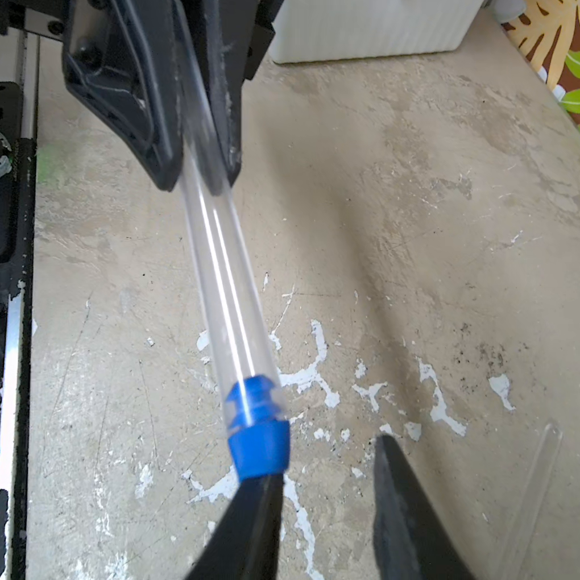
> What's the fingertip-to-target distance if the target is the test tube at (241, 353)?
34mm
